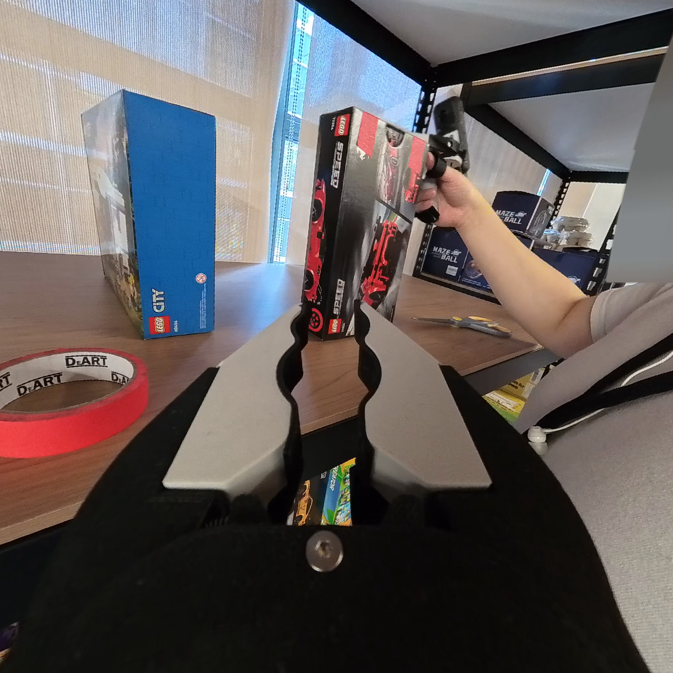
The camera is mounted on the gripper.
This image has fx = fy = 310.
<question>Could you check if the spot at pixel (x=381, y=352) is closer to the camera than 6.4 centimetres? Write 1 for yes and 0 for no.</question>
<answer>0</answer>
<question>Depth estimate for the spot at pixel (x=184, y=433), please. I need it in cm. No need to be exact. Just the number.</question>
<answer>7</answer>
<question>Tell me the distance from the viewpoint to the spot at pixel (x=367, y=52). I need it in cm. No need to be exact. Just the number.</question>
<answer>78</answer>
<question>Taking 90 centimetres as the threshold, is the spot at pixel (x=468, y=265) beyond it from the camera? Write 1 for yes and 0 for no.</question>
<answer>1</answer>
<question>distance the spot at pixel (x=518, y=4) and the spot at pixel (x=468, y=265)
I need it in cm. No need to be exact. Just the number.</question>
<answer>63</answer>
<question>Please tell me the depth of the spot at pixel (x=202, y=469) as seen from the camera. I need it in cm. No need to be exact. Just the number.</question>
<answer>7</answer>
